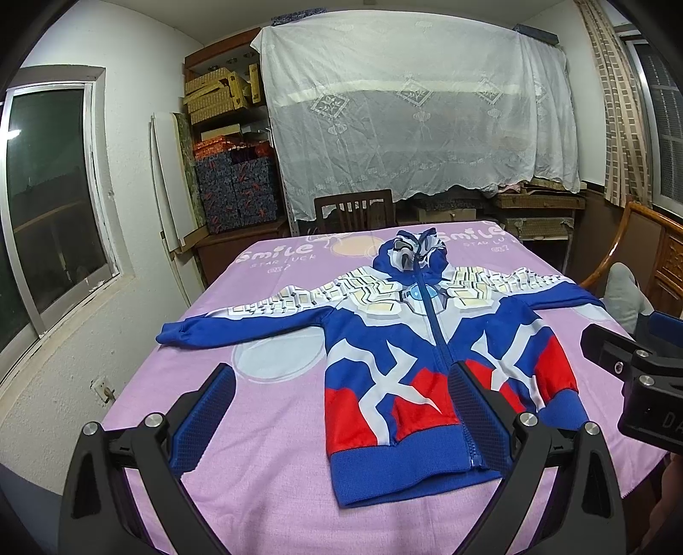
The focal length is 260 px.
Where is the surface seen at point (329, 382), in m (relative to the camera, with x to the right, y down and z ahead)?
(-0.016, 0.111, 0.304)

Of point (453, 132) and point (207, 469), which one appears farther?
point (453, 132)

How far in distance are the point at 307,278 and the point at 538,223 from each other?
1467 mm

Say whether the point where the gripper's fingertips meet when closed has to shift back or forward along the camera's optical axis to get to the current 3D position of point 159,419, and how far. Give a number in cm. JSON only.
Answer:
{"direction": "back", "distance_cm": 7.0}

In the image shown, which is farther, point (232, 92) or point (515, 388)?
point (232, 92)

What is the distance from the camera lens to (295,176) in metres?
1.25

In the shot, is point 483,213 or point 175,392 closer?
point 175,392

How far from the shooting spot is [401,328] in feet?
1.30

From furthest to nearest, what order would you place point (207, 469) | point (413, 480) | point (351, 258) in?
point (351, 258)
point (207, 469)
point (413, 480)

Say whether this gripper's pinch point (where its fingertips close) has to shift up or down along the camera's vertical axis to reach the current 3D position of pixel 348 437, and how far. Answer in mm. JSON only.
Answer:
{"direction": "down", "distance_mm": 103}

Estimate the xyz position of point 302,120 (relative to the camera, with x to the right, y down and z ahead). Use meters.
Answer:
(-0.206, -0.852, 1.110)

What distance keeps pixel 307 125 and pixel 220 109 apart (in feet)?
2.13

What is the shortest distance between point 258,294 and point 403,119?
1144 mm

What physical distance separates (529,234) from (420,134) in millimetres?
879

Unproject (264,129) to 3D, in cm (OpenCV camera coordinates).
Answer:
(-59.8, -122.7, 167.7)

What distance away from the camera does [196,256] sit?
1.53 meters

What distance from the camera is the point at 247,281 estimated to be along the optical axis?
2.081 ft

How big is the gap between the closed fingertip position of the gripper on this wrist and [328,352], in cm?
23.9

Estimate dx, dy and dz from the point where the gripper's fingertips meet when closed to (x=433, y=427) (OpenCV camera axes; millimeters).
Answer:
(86, 95, 83)

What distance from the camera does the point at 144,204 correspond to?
3.458 feet

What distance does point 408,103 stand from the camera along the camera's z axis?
1.06m

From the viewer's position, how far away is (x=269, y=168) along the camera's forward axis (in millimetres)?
1405

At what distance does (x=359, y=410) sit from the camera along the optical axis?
0.25 metres

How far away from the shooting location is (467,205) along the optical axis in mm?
1346

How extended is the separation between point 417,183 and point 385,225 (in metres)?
0.32

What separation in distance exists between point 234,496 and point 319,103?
1.44m

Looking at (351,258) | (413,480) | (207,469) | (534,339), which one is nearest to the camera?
(413,480)
